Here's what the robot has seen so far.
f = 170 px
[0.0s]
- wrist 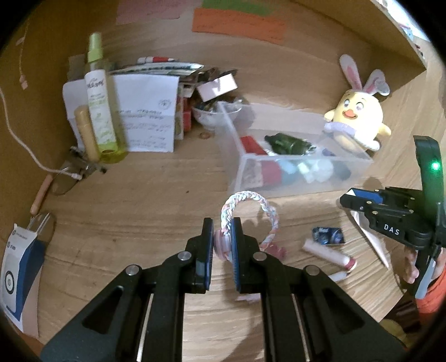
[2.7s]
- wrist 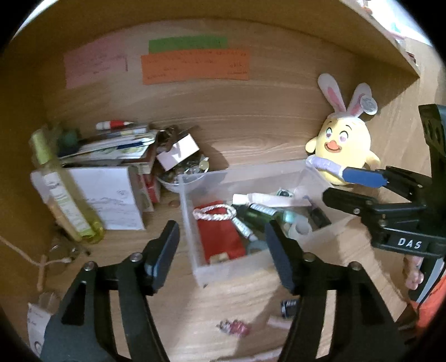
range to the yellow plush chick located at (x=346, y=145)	30.0 cm
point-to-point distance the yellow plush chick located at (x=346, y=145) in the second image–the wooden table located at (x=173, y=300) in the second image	43.1 cm
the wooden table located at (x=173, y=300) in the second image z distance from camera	18.4 cm
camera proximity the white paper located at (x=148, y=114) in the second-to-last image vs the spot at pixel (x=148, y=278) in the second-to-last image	the spot at pixel (x=148, y=278) in the second-to-last image
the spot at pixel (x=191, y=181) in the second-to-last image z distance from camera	24.1 cm
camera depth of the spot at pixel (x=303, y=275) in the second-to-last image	6.0 cm
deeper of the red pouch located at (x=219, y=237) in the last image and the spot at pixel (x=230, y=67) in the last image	the spot at pixel (x=230, y=67) in the last image
